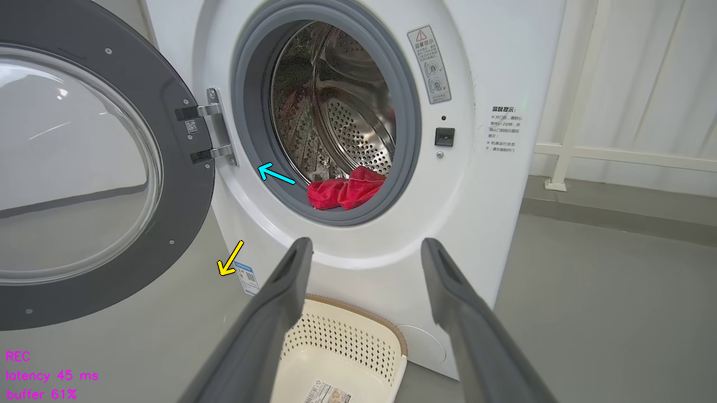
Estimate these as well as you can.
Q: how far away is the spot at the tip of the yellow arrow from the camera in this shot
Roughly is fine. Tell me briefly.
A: About 84 cm.
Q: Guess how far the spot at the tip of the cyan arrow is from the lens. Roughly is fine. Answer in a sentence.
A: It's about 51 cm away.
